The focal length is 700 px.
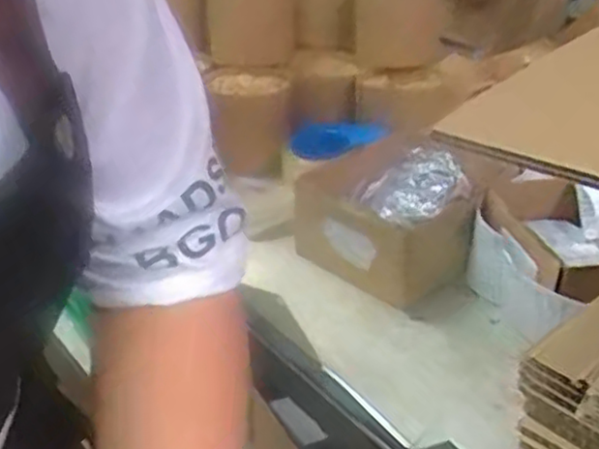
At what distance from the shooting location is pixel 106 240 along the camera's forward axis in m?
0.315

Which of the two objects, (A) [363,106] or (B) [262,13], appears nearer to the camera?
(A) [363,106]

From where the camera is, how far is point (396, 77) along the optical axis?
0.994 meters

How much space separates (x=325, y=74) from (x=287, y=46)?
8.8 centimetres

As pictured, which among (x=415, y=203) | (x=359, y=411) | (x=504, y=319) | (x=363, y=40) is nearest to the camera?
(x=359, y=411)

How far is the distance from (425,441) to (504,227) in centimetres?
21.3

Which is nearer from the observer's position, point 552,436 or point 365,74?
point 552,436

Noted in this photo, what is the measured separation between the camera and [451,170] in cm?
78.0

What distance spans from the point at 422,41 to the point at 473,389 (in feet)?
1.952

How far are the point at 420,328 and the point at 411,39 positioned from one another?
20.49 inches

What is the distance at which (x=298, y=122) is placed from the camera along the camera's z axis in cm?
97.0

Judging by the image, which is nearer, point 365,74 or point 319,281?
point 319,281

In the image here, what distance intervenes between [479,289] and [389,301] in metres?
0.089

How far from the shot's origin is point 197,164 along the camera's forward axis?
0.324 meters

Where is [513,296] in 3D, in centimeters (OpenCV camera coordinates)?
(18.6, 6.3, 60.8)

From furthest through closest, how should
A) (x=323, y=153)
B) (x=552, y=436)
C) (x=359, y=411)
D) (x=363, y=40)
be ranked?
(x=363, y=40), (x=323, y=153), (x=359, y=411), (x=552, y=436)

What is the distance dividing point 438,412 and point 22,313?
1.220ft

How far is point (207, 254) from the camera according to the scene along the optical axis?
0.339m

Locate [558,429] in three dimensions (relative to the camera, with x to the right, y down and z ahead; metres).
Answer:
(0.146, 0.115, 0.395)

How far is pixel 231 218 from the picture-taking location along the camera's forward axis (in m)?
0.342

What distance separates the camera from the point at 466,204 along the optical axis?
0.769 m

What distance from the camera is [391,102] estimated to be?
0.936 metres

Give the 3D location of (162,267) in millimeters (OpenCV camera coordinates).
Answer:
(-65, 20, 327)
